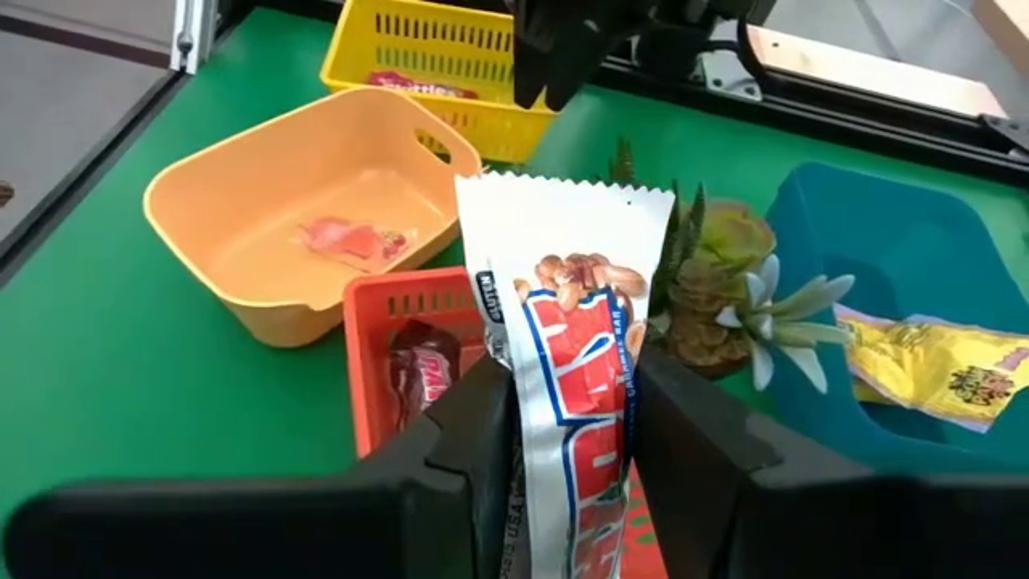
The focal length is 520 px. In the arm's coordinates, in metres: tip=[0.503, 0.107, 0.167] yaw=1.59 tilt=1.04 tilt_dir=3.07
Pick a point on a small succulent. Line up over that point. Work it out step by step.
Small succulent: at (769, 320)
Spot straight below the gripper: (564, 376)
Error right in the picture ~ 0.108 m
Error up in the picture ~ 0.073 m
Picture right, in the arm's axes = (cos(yaw), sin(yaw)) = (cos(1.59), sin(1.59)) = (-0.019, 1.000)
Picture up, in the arm's axes = (-sin(yaw), cos(yaw)) = (-1.000, -0.019)
Move = error right * picture right + error up * picture up = 0.108 * (-0.019, 1.000) + 0.073 * (-1.000, -0.019) = (-0.075, 0.107) m
Target = tip + move = (0.503, 0.107) + (-0.075, 0.107) = (0.428, 0.214) m
Length of the move = sqrt((-0.075)**2 + 0.107**2) = 0.131 m
Lined up to begin with (within 0.02 m)? 0.131 >= 0.02, so no
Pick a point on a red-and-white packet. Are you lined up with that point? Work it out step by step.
Red-and-white packet: at (563, 235)
Spot straight below the gripper: (564, 376)
Error right in the picture ~ -0.006 m
Error up in the picture ~ 0.014 m
Picture right, in the arm's axes = (cos(yaw), sin(yaw)) = (cos(1.59), sin(1.59)) = (-0.019, 1.000)
Picture up, in the arm's axes = (-sin(yaw), cos(yaw)) = (-1.000, -0.019)
Move = error right * picture right + error up * picture up = -0.006 * (-0.019, 1.000) + 0.014 * (-1.000, -0.019) = (-0.014, -0.006) m
Target = tip + move = (0.503, 0.107) + (-0.014, -0.006) = (0.489, 0.101) m
Length of the move = sqrt((-0.014)**2 + (-0.006)**2) = 0.015 m
Lined up (within 0.02 m)? 0.015 < 0.02, so yes
